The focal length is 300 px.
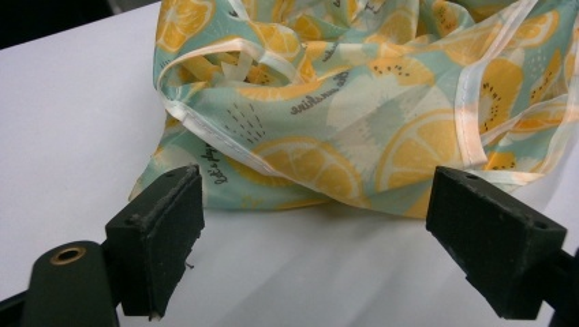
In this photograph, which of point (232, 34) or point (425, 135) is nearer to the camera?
point (425, 135)

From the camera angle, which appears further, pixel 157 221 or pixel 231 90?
pixel 231 90

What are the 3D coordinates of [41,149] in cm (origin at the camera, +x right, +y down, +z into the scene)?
(-17.0, -1.0, 20.2)

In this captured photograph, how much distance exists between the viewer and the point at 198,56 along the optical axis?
0.14 metres

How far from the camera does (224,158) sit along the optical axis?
0.14 m

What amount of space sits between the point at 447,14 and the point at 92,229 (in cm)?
27.6

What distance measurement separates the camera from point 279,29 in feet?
0.49

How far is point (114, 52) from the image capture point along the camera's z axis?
0.29 meters

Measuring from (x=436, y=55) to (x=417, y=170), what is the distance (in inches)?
2.05

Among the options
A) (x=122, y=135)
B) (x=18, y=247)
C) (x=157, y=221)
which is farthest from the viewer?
(x=122, y=135)

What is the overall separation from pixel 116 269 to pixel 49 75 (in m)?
0.29

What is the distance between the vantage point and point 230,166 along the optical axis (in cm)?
14.3

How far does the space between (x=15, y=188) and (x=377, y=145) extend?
0.696 ft

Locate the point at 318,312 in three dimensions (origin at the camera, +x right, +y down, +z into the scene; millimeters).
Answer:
(12, 63, 125)

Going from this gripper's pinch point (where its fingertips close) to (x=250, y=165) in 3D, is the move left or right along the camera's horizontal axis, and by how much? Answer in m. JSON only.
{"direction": "left", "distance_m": 0.026}

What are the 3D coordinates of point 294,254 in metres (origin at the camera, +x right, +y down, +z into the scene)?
(0.002, 0.044, 0.143)

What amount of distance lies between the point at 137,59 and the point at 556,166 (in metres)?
0.33

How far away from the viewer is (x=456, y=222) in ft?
0.27

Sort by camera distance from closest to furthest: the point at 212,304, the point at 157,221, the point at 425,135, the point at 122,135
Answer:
the point at 157,221 < the point at 425,135 < the point at 212,304 < the point at 122,135

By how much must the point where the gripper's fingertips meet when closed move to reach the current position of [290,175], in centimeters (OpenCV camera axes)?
(-0.9, -0.3, 0.9)

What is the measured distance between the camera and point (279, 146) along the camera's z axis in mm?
118

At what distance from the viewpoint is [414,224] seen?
0.15m

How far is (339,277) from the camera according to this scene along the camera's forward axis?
0.441ft

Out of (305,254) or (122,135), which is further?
(122,135)

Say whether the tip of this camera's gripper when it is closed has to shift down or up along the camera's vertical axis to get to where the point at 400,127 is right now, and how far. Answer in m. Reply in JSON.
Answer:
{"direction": "up", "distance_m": 0.021}

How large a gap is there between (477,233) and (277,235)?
9.4 cm

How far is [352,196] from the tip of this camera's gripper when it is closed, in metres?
0.02
